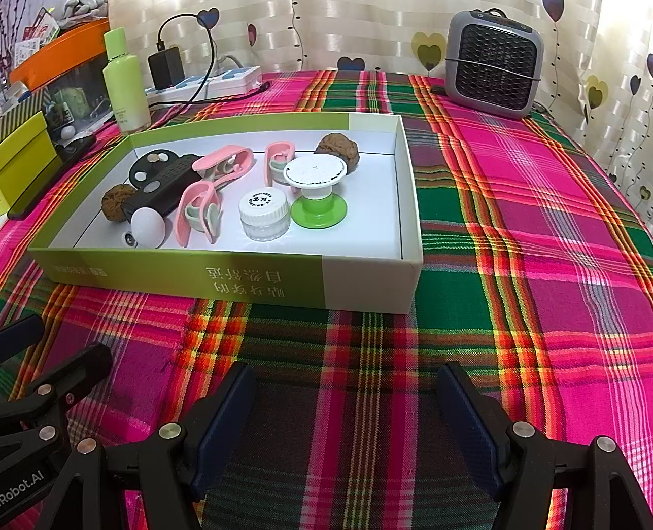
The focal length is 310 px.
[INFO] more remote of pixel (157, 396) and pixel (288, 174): pixel (288, 174)
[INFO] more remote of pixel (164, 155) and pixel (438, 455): pixel (164, 155)
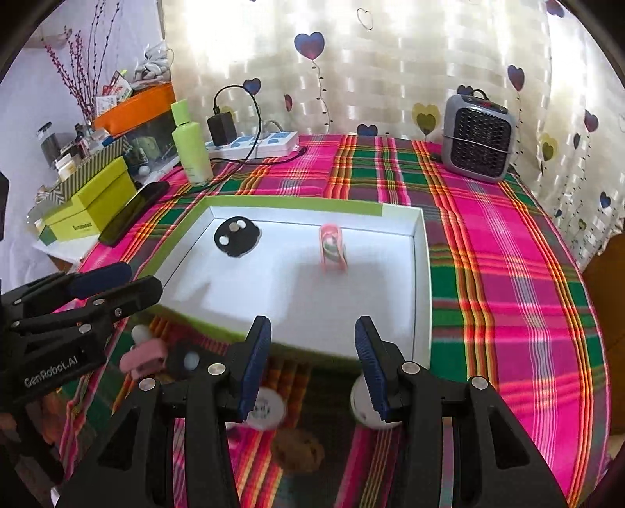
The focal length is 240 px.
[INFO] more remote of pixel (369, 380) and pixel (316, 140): pixel (316, 140)
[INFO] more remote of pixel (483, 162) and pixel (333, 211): pixel (483, 162)
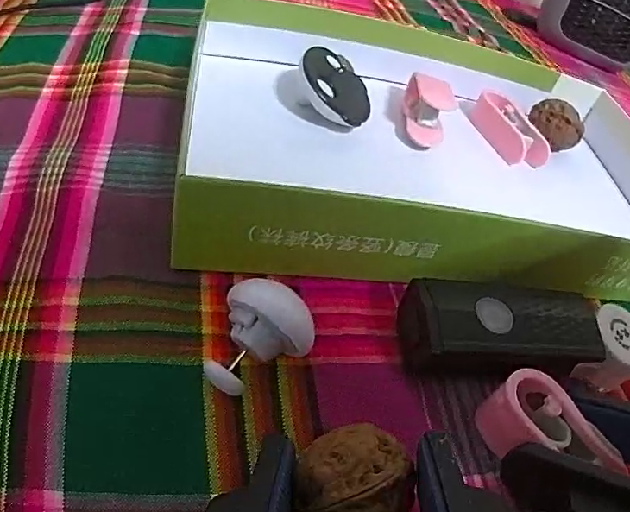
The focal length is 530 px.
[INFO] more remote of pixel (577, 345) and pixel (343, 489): pixel (577, 345)
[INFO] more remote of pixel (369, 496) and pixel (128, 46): pixel (128, 46)
